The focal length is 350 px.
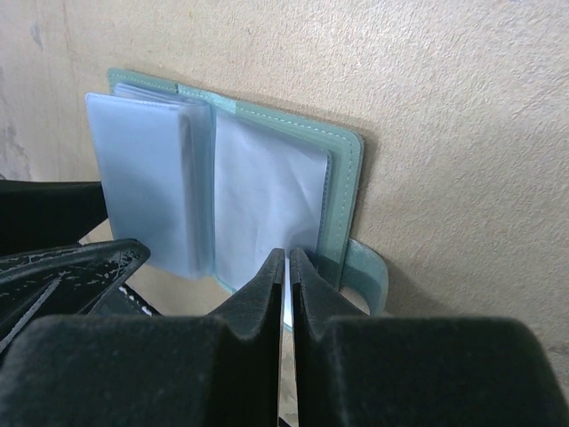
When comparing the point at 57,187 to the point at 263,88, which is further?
the point at 57,187

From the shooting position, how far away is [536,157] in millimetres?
92

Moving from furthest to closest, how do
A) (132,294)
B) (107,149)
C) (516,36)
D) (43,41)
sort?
(132,294)
(43,41)
(107,149)
(516,36)

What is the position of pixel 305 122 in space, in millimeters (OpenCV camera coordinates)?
(6, -36, 130)

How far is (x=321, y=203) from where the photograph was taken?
0.444 feet

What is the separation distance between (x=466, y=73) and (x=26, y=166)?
419 mm

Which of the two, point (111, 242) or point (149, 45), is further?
point (149, 45)

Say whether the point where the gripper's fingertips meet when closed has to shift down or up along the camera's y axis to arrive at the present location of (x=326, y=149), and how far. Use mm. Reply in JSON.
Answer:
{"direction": "up", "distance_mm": 41}

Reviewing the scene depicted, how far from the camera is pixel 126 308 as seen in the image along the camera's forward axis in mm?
305

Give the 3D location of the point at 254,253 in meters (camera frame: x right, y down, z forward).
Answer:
(-0.017, 0.017, 0.167)

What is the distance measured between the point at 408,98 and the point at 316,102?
1.35 inches

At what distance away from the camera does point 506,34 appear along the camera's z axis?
0.09m

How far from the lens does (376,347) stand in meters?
0.03

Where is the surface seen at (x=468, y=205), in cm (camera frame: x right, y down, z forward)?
(5.5, -0.4, 10.6)

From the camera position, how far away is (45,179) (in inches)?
13.20

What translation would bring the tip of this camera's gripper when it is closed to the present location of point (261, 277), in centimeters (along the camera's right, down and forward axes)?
(-0.8, 0.2, -4.2)

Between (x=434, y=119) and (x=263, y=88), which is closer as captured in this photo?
(x=434, y=119)

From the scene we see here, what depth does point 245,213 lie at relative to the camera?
0.529ft

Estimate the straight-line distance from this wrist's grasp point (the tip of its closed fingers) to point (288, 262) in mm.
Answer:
5

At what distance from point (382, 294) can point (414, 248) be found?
0.02 m

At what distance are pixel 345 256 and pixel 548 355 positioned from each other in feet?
0.23

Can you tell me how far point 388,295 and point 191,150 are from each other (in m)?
0.10

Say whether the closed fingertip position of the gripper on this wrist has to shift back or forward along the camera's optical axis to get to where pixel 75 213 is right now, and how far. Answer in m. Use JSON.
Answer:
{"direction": "forward", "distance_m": 0.037}

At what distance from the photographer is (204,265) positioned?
18.8cm

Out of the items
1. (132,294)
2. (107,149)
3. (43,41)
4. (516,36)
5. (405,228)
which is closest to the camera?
(516,36)

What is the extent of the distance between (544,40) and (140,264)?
0.553 ft

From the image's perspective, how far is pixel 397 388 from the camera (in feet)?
0.10
